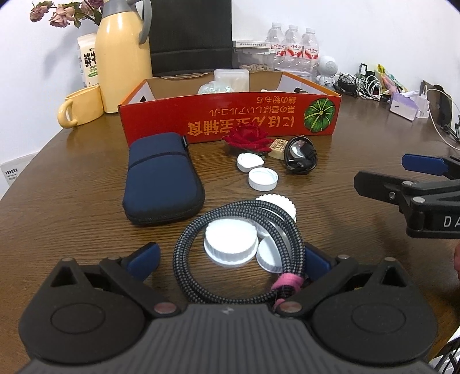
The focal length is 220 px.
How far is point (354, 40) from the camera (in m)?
0.583
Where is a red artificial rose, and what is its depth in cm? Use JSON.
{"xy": [243, 137], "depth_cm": 24.7}
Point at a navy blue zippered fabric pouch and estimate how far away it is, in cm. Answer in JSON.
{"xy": [163, 190], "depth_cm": 17.4}
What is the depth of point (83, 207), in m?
0.193
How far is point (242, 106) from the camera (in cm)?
26.6
